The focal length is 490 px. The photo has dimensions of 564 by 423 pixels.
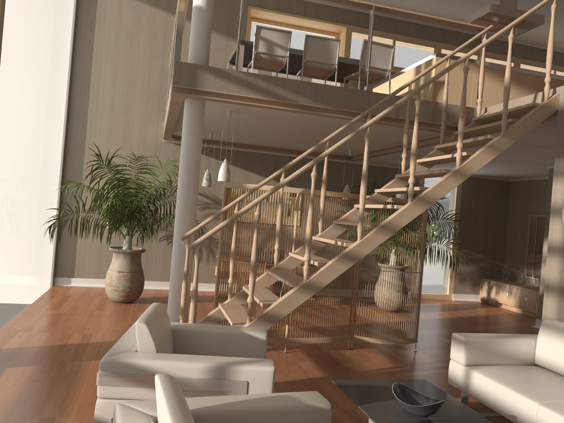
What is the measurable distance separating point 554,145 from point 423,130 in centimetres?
160

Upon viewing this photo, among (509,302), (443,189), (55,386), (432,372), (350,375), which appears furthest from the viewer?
(509,302)

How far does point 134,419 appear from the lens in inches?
70.6

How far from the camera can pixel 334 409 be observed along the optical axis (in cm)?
352

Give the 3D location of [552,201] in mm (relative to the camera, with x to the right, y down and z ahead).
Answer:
(2386, -90, 4304)

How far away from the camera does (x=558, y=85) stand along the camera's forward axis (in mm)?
6850

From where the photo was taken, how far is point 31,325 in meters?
5.10

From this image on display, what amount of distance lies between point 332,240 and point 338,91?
165 centimetres

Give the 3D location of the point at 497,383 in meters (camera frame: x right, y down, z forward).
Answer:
(1.43, 1.14, 3.24)

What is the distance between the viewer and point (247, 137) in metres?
7.36

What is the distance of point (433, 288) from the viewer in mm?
9200

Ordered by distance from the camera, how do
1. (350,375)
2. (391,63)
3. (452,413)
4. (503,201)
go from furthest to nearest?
1. (503,201)
2. (391,63)
3. (350,375)
4. (452,413)

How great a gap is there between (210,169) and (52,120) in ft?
8.20

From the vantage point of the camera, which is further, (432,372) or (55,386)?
(432,372)

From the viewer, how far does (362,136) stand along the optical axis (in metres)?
6.48

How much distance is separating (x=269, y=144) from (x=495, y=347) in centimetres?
506

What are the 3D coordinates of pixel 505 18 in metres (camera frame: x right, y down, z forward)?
(3.14, -2.71, 6.87)

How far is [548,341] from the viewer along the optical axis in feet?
11.9

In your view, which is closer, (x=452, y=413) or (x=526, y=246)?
(x=452, y=413)

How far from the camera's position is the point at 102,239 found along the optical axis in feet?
25.1

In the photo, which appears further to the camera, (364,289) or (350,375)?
(364,289)

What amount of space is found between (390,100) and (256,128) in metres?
2.03

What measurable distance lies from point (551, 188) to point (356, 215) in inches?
159
